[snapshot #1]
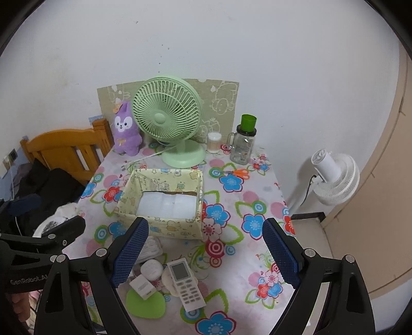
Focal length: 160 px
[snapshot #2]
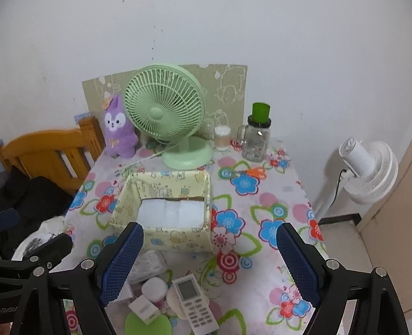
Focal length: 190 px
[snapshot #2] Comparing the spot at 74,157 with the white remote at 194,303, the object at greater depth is the spot at 74,157.
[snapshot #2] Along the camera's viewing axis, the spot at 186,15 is 43.6 centimetres out.
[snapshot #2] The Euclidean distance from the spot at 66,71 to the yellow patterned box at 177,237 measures 72.2 centimetres.
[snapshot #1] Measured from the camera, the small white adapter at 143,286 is 25.7 centimetres away.
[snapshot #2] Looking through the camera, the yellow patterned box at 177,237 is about 32.7 centimetres away.
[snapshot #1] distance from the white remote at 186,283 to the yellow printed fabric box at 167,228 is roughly 13.0 centimetres
